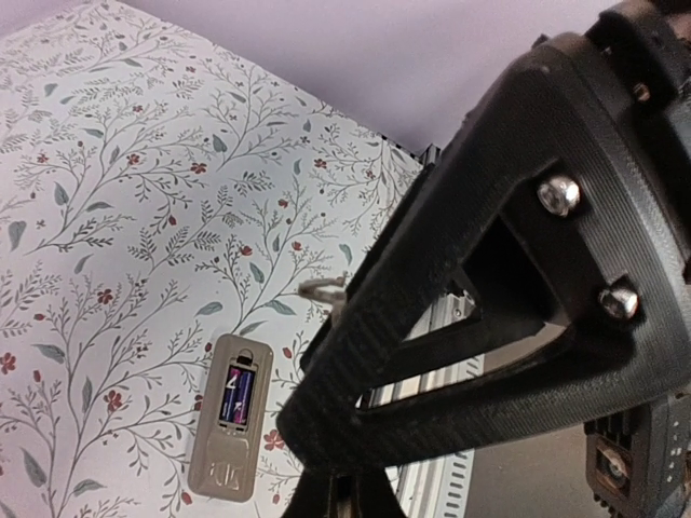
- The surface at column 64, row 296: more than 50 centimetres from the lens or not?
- no
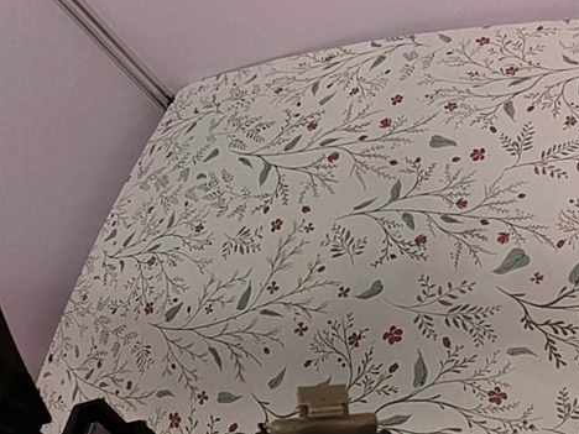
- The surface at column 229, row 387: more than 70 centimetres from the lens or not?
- no
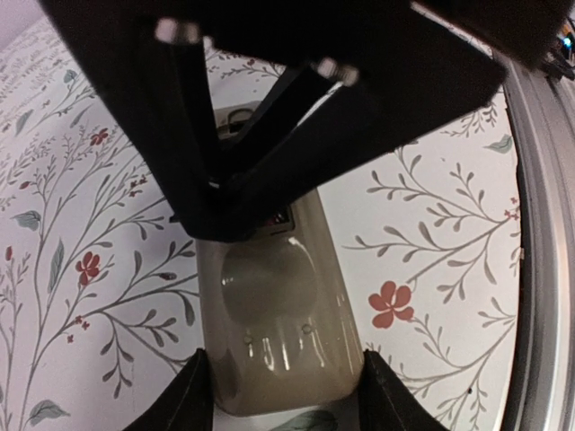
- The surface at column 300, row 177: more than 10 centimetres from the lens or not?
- no
